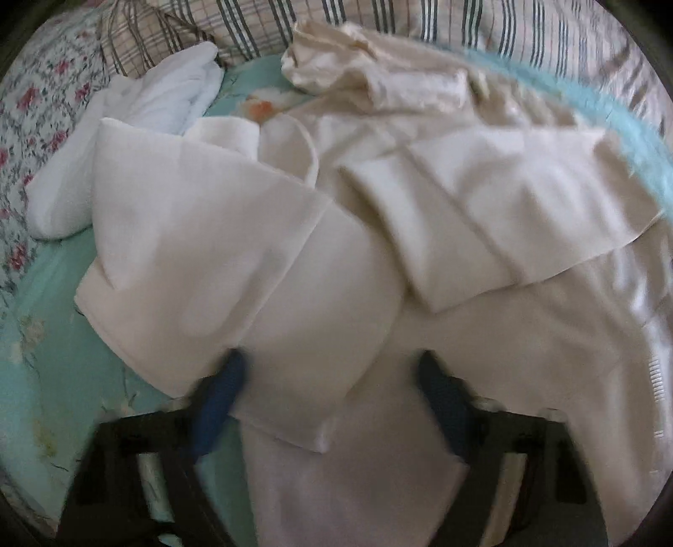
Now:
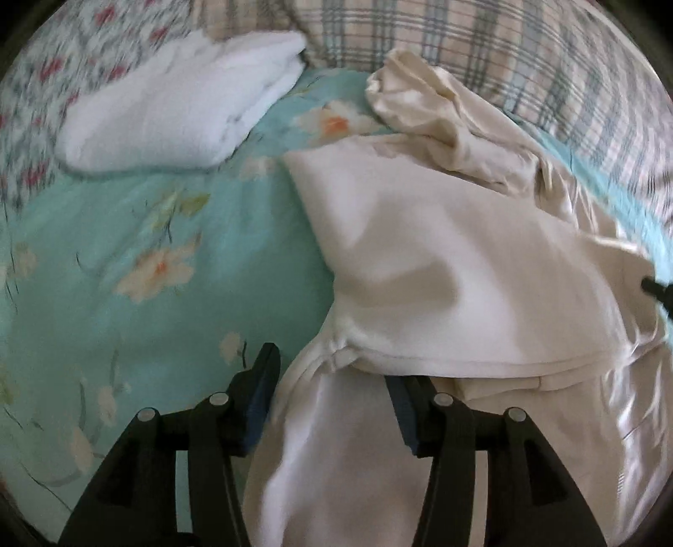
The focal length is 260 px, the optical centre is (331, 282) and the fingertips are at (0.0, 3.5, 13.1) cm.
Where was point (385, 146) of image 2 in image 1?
[308, 113]
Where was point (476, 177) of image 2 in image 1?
[405, 109]
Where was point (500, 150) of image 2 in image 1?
[419, 77]
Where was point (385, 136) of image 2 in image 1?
[306, 104]
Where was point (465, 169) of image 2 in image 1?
[388, 105]
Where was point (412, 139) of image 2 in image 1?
[333, 97]
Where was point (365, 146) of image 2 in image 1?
[289, 120]
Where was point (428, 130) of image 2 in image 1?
[343, 83]
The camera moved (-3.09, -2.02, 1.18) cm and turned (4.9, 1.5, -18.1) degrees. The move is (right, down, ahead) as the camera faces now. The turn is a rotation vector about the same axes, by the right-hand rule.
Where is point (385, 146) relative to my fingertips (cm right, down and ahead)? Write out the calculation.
Match in image 1: (308, 113)
Lens distortion: noticeable, but triangulation still works here
Without the rotation = (308, 113) rotated by (-4.9, -1.5, 18.1) degrees = (350, 143)
Parallax in x = 350 - 385 = -35 px
Pixels from centre = 350 - 331 = 19 px
Depth = (focal length * move right - pixels from centre * move ahead) / parallax = (260 * (-3.09) - 19 * 1.18) / (-35) = (-803.4 - 22.42) / (-35) = -825.82 / (-35) = 23.6 cm
Right of the camera ~ 5.6 cm
Down from the camera ~ -13.9 cm
Offset = (right, down, depth) - fingertips = (5.6, -13.9, 23.6) - (0.0, 3.5, 13.1) = (5.6, -17.4, 10.5) cm
Is that point where the fingertips would close? no
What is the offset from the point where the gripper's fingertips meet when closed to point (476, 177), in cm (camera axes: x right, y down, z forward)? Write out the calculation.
Match in image 1: (405, 109)
Lens distortion: too large to triangulate
Estimated depth ~ 21.4 cm
Right of the camera ~ 14.5 cm
Down from the camera ~ -10.4 cm
Offset = (right, down, depth) - fingertips = (14.5, -10.4, 21.4) - (0.0, 3.5, 13.1) = (14.5, -13.9, 8.3) cm
Is that point where the fingertips would close? no
